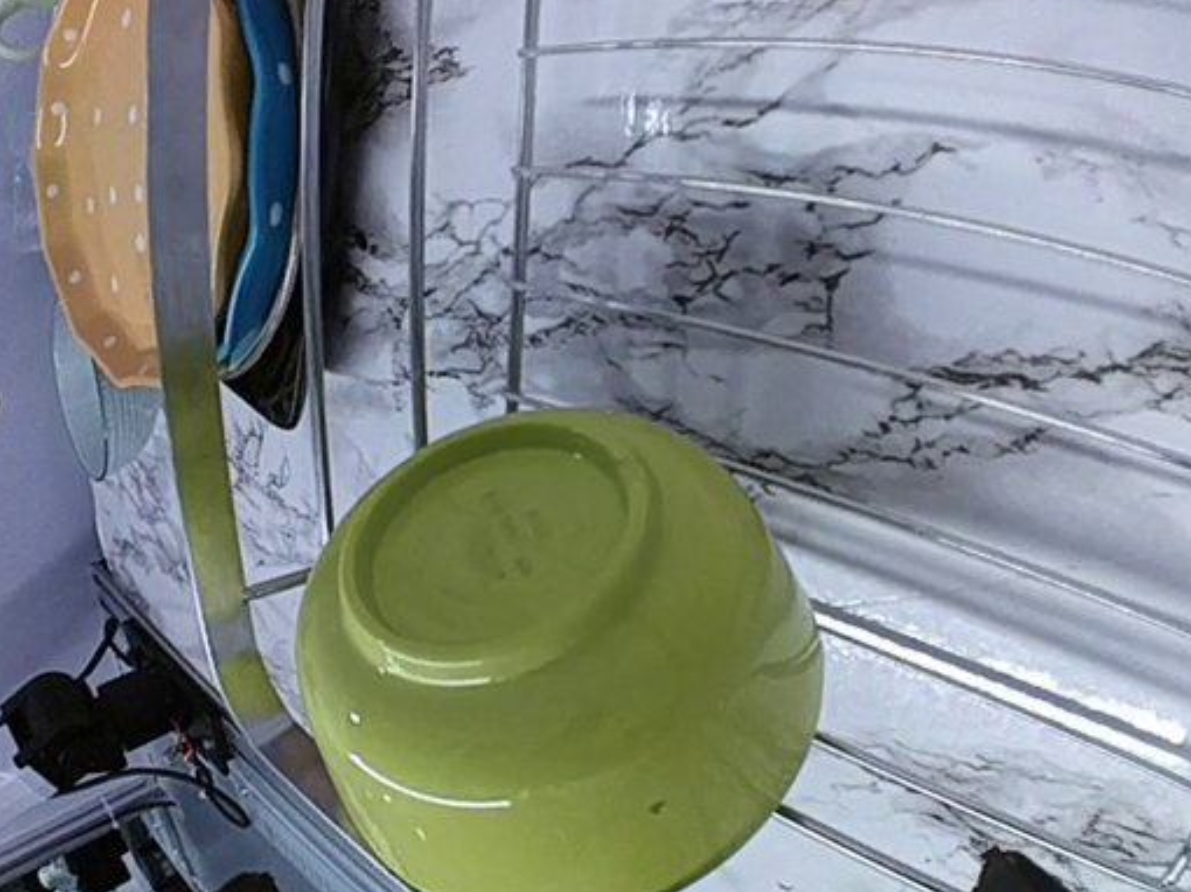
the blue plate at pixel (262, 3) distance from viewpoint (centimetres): 20.7
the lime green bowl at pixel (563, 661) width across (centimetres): 9.2
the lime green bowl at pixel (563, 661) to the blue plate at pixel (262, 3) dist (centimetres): 23.2
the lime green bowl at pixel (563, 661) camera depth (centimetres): 12.3
